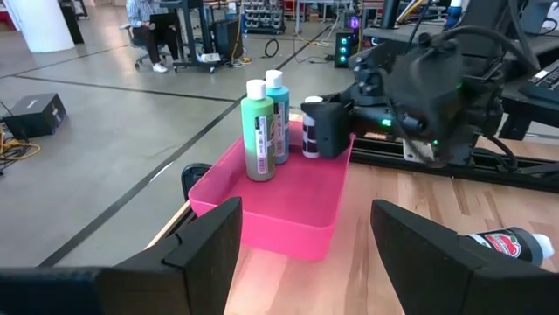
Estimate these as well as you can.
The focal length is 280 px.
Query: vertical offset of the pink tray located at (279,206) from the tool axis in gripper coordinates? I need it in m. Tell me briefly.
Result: Go 0.156 m down.
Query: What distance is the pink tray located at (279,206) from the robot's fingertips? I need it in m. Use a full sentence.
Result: Distance from the claw tips to the pink tray located at (279,206) is estimated at 0.324 m.
